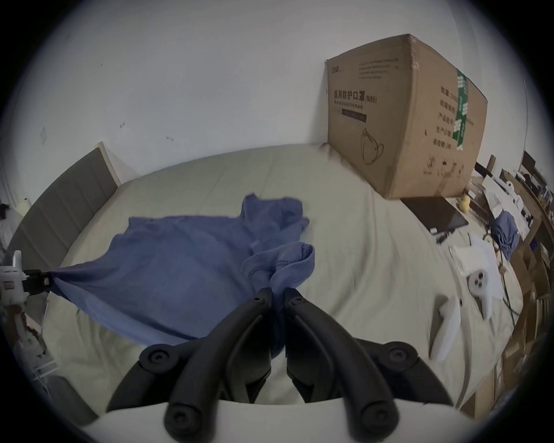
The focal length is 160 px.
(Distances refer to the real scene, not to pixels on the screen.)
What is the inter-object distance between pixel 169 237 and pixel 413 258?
562 mm

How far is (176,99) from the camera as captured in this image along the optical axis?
619 millimetres

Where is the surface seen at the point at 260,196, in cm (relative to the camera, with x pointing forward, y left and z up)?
(47.7, 4.7, 7.5)

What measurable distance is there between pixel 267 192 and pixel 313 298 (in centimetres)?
33.5

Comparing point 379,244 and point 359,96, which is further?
point 359,96

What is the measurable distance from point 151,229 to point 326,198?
50.1 centimetres

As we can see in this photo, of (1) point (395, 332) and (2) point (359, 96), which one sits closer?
(1) point (395, 332)

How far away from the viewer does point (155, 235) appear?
0.351 metres

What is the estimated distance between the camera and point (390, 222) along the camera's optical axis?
356 millimetres

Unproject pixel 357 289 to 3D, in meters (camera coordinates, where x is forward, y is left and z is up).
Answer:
(0.246, -0.139, -0.116)

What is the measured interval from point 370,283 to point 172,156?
113.4cm

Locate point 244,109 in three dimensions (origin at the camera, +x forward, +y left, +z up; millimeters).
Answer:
(727, 170, 594)

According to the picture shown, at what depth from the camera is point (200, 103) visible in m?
0.666

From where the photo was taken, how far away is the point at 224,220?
37.8cm

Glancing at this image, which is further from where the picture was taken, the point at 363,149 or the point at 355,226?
the point at 363,149

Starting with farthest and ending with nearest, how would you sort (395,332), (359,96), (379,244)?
(359,96) → (379,244) → (395,332)

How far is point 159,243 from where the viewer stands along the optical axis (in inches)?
12.96

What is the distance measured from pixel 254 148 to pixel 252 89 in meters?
0.331

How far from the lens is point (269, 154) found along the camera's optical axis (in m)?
0.757

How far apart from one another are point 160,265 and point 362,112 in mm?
759

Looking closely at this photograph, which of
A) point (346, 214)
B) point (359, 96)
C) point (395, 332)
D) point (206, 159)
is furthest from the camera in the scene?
point (206, 159)

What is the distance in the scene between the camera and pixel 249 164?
2.205ft

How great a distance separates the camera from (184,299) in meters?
0.230
